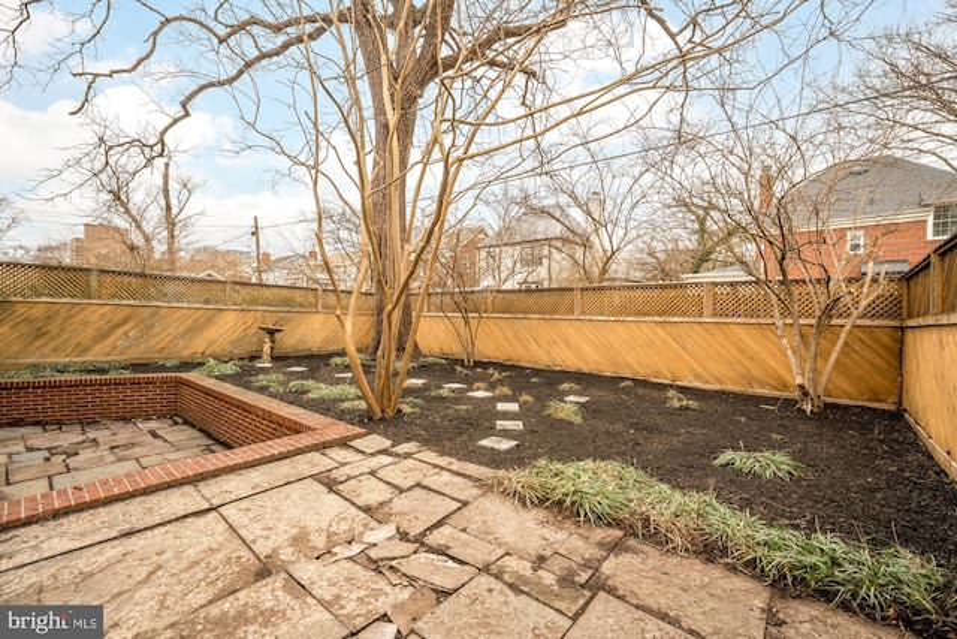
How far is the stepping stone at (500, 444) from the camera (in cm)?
299.0
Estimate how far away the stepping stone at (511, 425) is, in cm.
350.1
